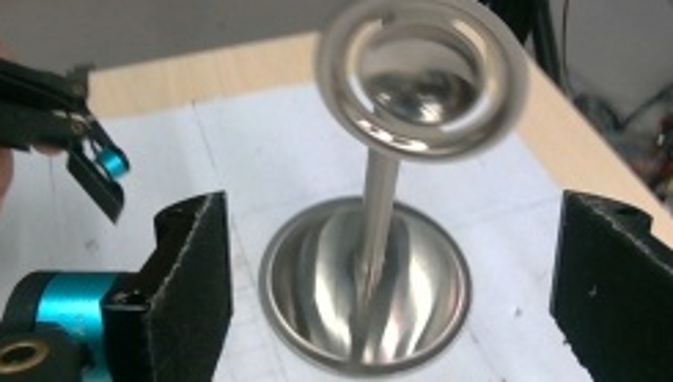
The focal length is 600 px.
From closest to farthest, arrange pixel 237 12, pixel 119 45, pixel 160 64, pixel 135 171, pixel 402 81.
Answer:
1. pixel 402 81
2. pixel 135 171
3. pixel 160 64
4. pixel 119 45
5. pixel 237 12

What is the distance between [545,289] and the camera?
1.380 feet

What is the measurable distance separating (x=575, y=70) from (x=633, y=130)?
27.7 cm

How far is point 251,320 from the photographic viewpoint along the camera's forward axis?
1.290ft

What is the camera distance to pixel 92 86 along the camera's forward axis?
571 mm

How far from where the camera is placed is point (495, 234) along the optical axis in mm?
451

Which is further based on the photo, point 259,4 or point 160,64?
point 259,4

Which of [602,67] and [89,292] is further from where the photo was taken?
[602,67]

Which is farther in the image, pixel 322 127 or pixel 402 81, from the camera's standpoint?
pixel 322 127

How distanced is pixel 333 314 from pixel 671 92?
1.612 meters

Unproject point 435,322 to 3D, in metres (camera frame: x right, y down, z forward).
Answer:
(0.065, 0.088, 0.394)

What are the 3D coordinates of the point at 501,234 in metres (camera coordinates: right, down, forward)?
(0.124, 0.034, 0.452)

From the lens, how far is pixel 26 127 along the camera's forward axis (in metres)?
0.287

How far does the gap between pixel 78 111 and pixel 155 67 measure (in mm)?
308

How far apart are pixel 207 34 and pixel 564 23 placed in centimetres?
109.4

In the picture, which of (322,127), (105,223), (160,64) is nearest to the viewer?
(105,223)

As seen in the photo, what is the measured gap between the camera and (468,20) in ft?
0.826

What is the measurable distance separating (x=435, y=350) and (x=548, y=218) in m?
0.154

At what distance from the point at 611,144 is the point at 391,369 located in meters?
1.335

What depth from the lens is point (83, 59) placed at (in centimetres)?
161.2

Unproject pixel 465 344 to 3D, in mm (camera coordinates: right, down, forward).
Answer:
(85, 101, 389)

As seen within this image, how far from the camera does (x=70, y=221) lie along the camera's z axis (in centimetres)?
44.0

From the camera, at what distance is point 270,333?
38.7 cm
